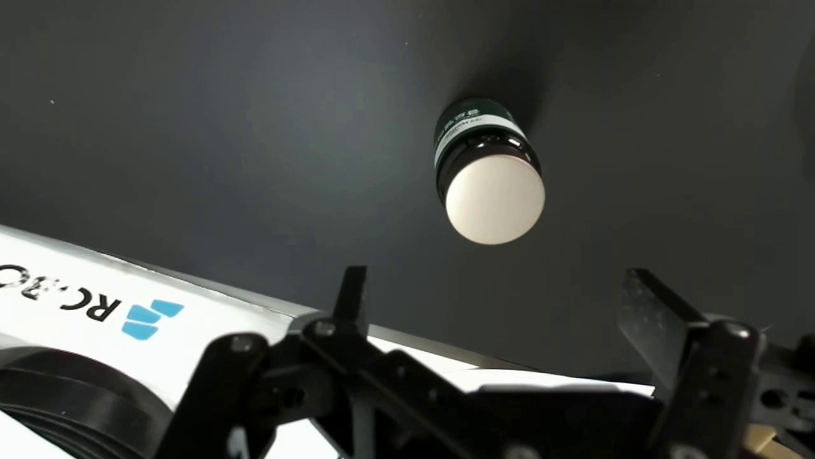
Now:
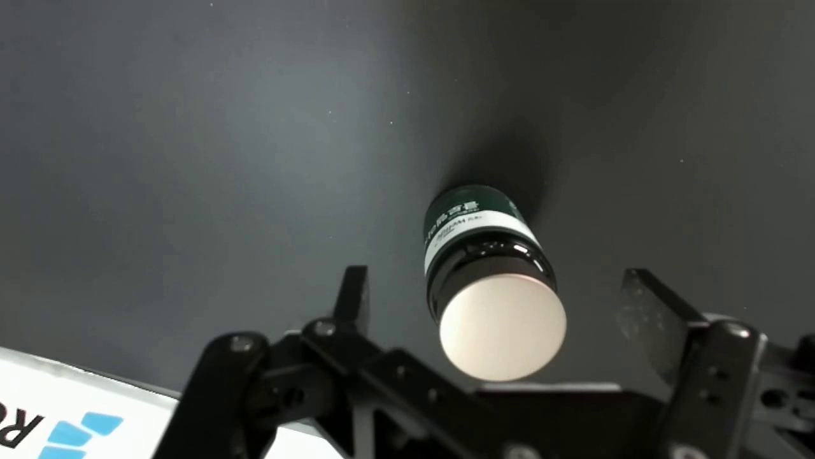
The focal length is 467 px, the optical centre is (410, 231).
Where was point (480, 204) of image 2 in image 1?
[481, 110]
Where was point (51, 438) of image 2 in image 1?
[129, 316]
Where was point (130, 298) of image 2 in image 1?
[186, 203]
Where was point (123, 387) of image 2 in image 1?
[181, 283]
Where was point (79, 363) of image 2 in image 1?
[145, 261]
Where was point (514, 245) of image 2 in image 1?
[509, 138]
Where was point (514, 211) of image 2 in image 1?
[510, 117]
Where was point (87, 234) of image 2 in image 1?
[149, 147]
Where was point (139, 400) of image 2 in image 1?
[194, 293]
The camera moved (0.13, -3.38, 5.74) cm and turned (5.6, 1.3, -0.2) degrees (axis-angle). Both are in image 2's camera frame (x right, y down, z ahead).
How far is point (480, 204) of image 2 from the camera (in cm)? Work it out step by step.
In image 1: (481, 110)
Lens distortion: small
With the camera's turn undone = (481, 110) rotated by (-5.6, -1.3, 0.2) degrees = (469, 158)
Parallax in y = 158 − 204 = -46 px
Pixels from centre = 158 − 231 = -73 px
Depth = (focal length × move down − pixels from centre × move ahead) ÷ parallax = (467 × (-3.38) − (-73) × 5.74) ÷ (-46) = (-1578.46 − (-419.02)) ÷ (-46) = -1159.44 ÷ (-46) = 25.2 cm
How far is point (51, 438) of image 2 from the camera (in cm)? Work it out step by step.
In image 1: (129, 316)
Lens distortion: small
With the camera's turn undone = (129, 316) rotated by (-5.6, -1.3, 0.2) degrees = (107, 365)
Parallax in y = 365 − 438 = -73 px
Pixels from centre = 365 − 231 = 134 px
Depth = (focal length × move down − pixels from centre × move ahead) ÷ parallax = (467 × (-3.38) − 134 × 5.74) ÷ (-73) = (-1578.46 − 769.16) ÷ (-73) = -2347.62 ÷ (-73) = 32.2 cm
